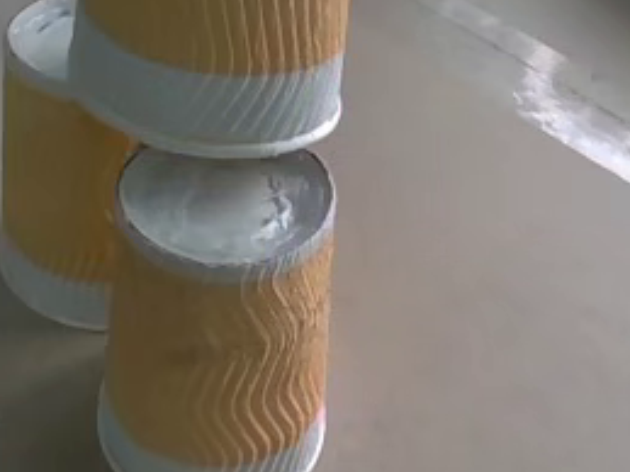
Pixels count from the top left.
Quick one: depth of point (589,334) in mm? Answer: approx. 331 millimetres
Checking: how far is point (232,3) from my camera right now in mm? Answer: approx. 199 millimetres
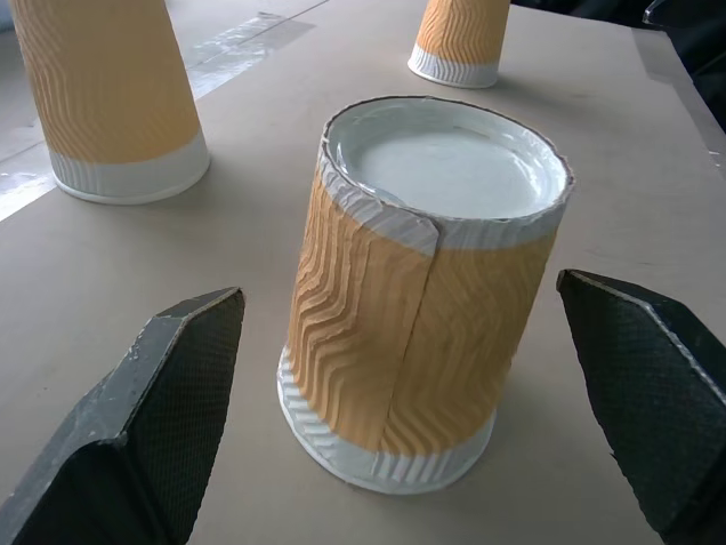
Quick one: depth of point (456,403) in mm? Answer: approx. 108 millimetres
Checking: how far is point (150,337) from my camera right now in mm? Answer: approx. 71 millimetres
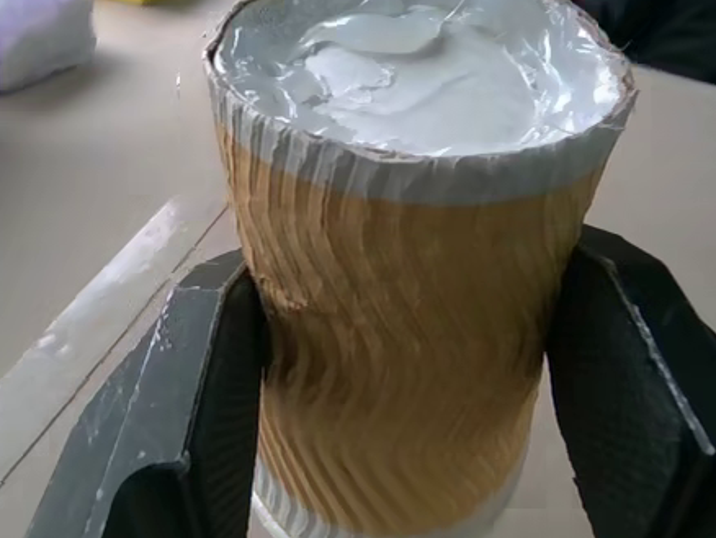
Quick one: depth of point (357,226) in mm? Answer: approx. 68 millimetres
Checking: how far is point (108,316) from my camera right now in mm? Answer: approx. 227 millimetres
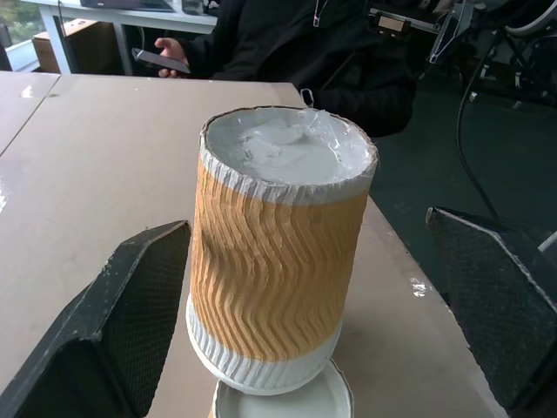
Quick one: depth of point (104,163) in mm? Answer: approx. 371 millimetres
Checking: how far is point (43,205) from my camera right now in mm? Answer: approx. 309 millimetres
